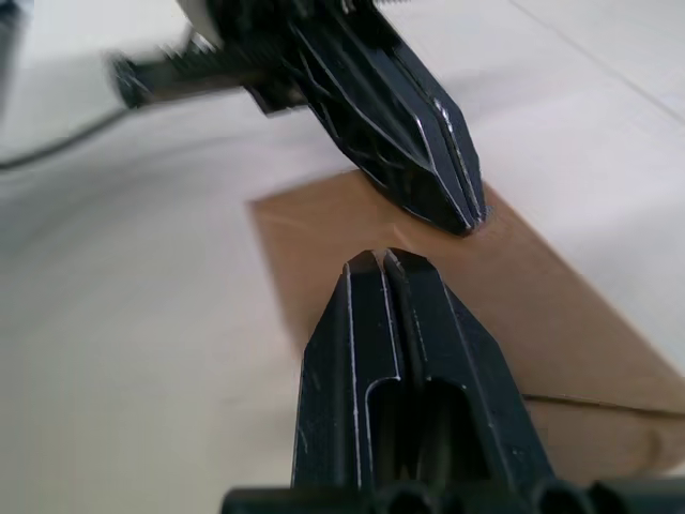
Input: Of the spot at pixel (521, 236) and the spot at pixel (408, 348), which has the smaller depth? Format: JSON
Output: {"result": "spot at pixel (408, 348)"}
Input: Which sits further from the lens, the spot at pixel (303, 87) or the spot at pixel (590, 412)? Format: JSON
Output: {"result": "spot at pixel (303, 87)"}
Input: How far back from the lens is the spot at pixel (526, 269) (meters)? Format: JSON
Output: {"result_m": 0.112}
Input: what depth is the spot at pixel (382, 176) at
In meters, please. Format: JSON
Output: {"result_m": 0.116}
Input: I need to know if the spot at pixel (581, 290) is closer than 0.17m to the camera. Format: JSON
Output: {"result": true}
Input: Please estimate how far the spot at pixel (408, 348) lies from the spot at pixel (526, 269). In meters, please. Format: JSON
Output: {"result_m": 0.061}
